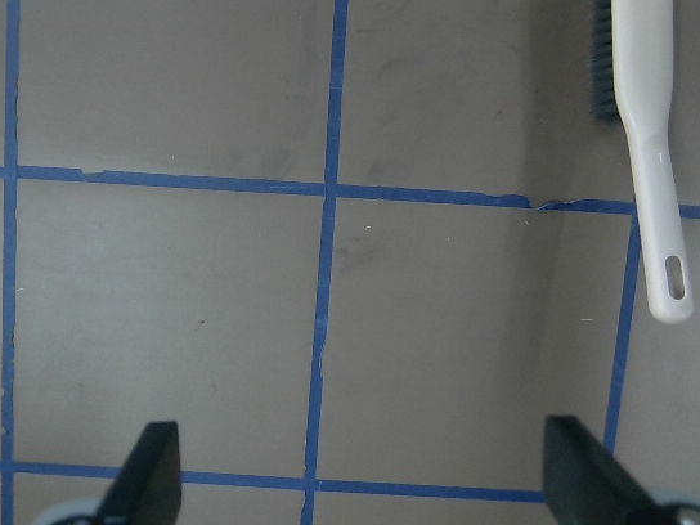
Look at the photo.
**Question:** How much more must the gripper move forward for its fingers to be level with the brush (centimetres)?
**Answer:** 24.8 cm.

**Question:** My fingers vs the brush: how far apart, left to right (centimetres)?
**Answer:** Probably 20.0 cm right.

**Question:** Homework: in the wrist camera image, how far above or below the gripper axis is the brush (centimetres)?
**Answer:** Roughly 13.7 cm up.

